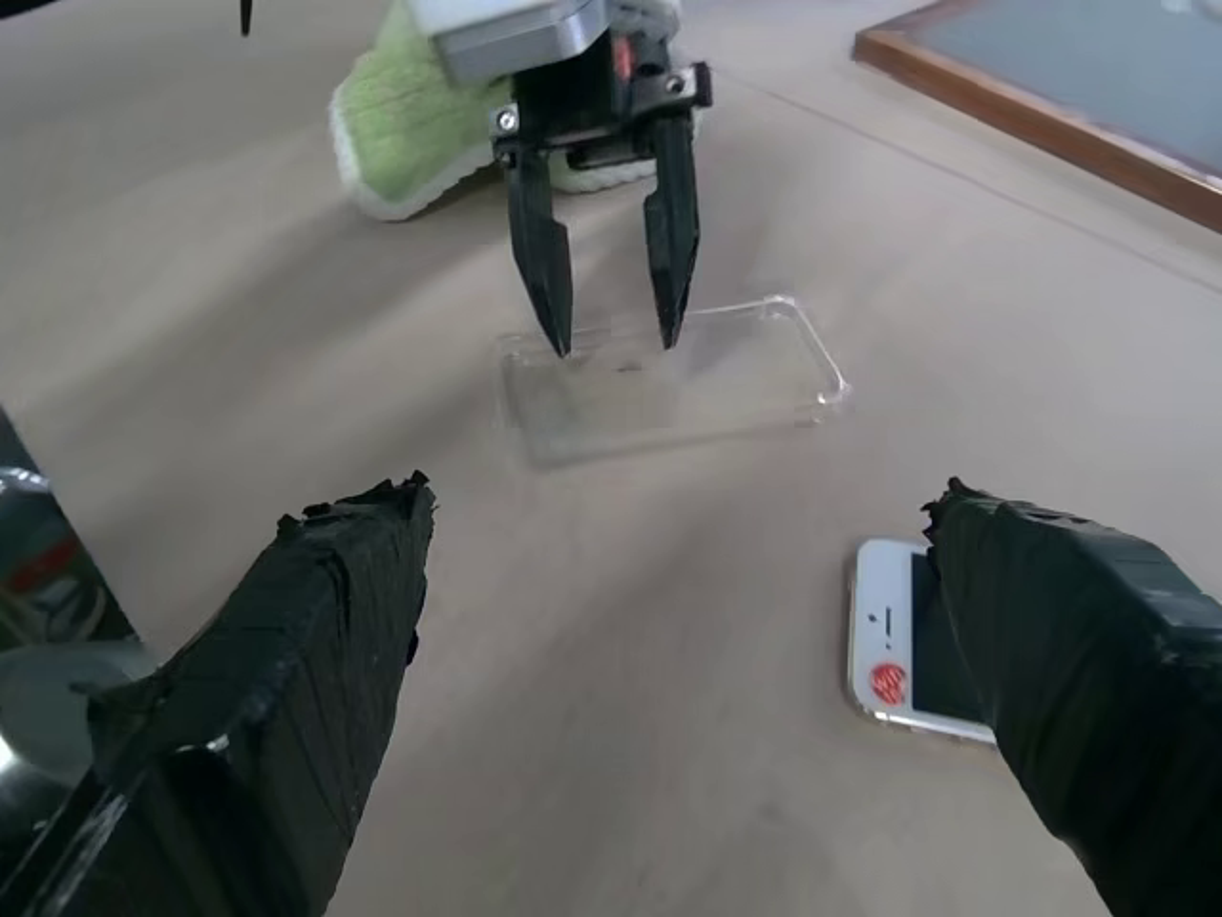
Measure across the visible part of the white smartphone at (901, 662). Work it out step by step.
True span ≈ 5.3 cm
Opposite edges: (860, 548), (926, 730)
Span in the image = √((926 - 860)² + (730 - 548)²) = 194 px
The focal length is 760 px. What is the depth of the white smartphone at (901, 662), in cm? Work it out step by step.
Distance = focal length · true span / span in the image = 760 · 5.3 / 194 = 20.8 cm
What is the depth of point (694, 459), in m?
0.255
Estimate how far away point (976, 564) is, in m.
0.090
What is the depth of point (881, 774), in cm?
19.2
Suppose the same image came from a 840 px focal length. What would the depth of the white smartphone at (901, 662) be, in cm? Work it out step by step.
Distance = focal length · true span / span in the image = 840 · 5.3 / 194 = 22.9 cm
